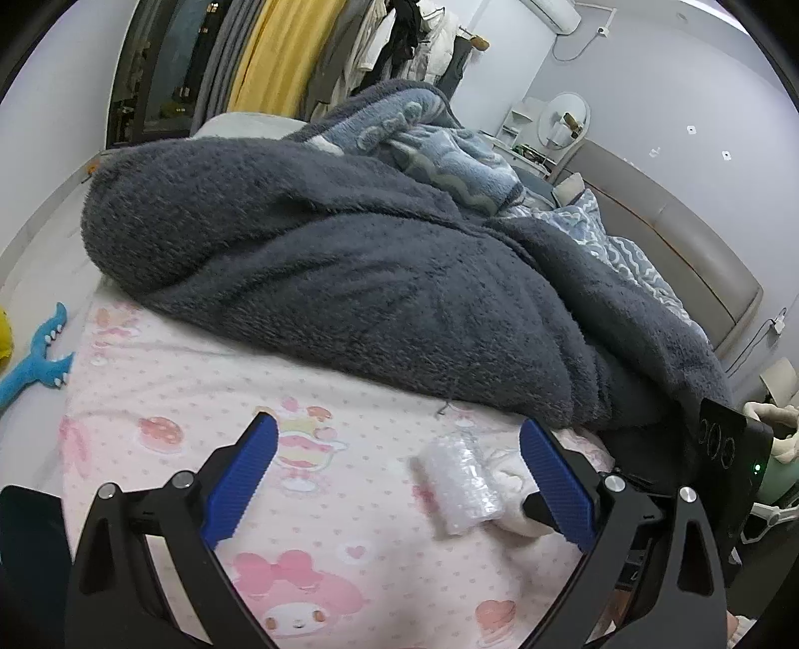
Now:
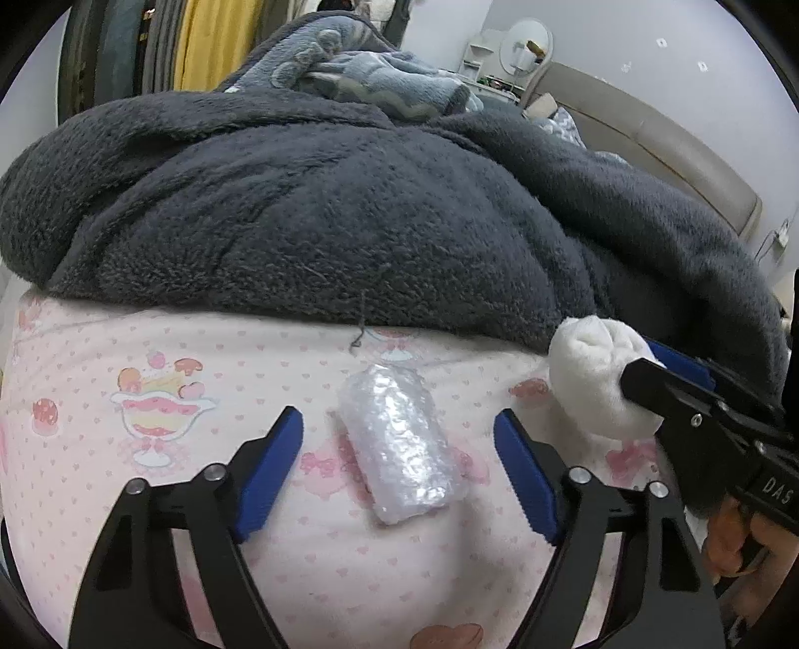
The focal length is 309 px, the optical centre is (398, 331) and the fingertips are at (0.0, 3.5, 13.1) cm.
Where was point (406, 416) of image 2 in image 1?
[473, 466]
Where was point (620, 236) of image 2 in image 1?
[625, 350]
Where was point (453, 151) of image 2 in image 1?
[518, 268]
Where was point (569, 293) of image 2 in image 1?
[582, 390]
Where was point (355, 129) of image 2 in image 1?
[448, 233]
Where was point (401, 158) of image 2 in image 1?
[486, 274]
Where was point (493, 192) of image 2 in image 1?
[543, 310]
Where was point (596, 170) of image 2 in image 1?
[617, 294]
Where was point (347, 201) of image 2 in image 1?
[457, 312]
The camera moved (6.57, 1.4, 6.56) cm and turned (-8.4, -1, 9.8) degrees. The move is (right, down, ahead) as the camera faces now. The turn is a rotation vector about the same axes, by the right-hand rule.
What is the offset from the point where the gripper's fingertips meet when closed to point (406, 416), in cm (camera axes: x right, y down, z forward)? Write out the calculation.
Same point in image 1: (473, 466)
Lens distortion: too large to triangulate
Depth ≈ 11.8 cm
Right of the camera = (x − centre x) × depth / focal length = (406 − 398) × 11.8 / 309 = 0.3 cm
Down from the camera = (y − centre y) × depth / focal length = (416 − 331) × 11.8 / 309 = 3.2 cm
Offset = (right, down, depth) − fingertips = (0.3, 3.2, 11.8) − (0.0, 3.5, 13.1) = (0.3, -0.3, -1.3) cm
If I closed now, would that point be between the fingertips? yes
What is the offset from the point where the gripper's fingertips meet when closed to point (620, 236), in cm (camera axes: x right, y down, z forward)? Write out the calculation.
Same point in image 1: (625, 350)
Lens distortion: too large to triangulate
Depth ≈ 18.2 cm
Right of the camera ≈ 17.0 cm
Down from the camera ≈ -7.2 cm
Offset = (right, down, depth) − fingertips = (17.0, -7.2, 18.2) − (0.0, 3.5, 13.1) = (17.0, -10.7, 5.1) cm
If I closed now, would that point be between the fingertips? no
